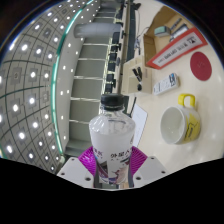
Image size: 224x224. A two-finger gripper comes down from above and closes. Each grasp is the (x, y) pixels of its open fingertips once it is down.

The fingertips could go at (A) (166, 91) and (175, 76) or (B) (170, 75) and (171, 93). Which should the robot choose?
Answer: B

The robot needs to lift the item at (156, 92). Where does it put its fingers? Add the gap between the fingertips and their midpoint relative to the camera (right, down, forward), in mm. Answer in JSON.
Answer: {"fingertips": [[165, 76], [167, 97]], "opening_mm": 87, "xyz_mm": [198, -92, 266]}

